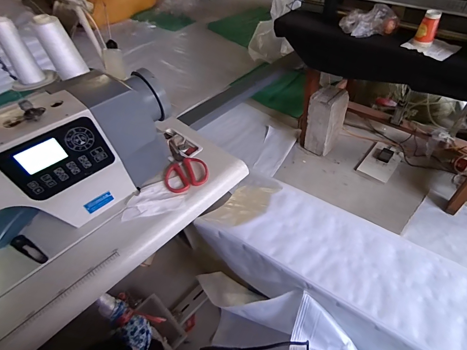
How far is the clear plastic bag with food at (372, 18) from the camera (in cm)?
111.3
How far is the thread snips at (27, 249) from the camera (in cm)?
53.9
